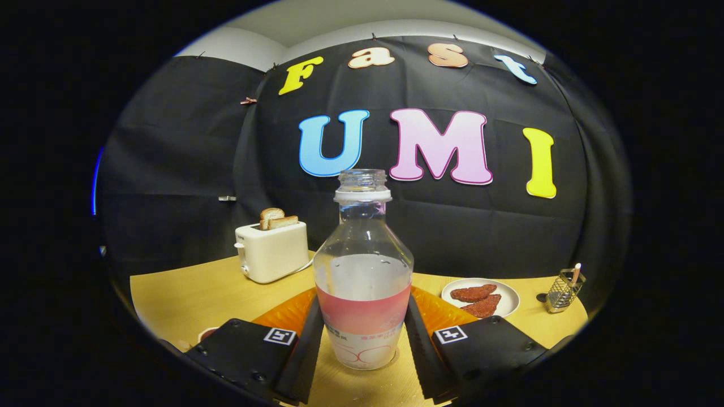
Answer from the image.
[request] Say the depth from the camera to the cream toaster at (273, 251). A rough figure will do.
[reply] 42 centimetres or so.
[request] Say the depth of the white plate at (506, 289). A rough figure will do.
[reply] 32 centimetres or so.
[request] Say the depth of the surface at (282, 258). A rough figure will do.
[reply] 45 centimetres or so.
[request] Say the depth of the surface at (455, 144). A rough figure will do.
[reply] 50 centimetres or so.
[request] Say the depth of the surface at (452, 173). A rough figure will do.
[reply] 51 centimetres or so.
